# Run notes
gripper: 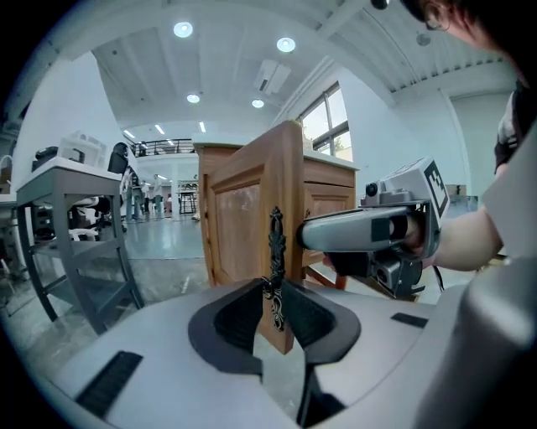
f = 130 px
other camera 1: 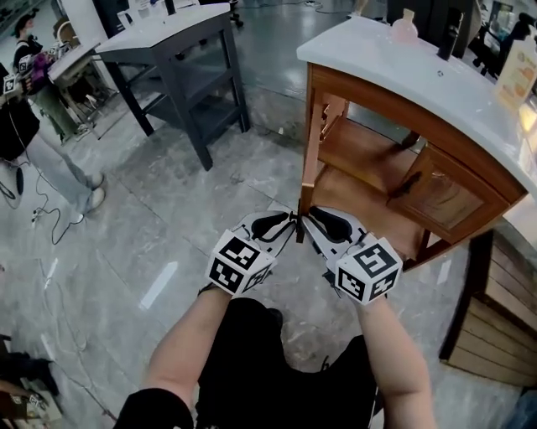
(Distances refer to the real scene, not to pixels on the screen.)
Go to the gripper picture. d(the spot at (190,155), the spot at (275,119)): 4.55 m
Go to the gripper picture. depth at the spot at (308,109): 4.34 m
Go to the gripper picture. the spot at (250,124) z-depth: 5.91 m
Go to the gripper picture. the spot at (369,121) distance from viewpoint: 2.07 m
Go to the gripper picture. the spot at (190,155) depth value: 5.11 m
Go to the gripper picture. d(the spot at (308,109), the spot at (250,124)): 3.13 m
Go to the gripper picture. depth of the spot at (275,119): 5.57 m
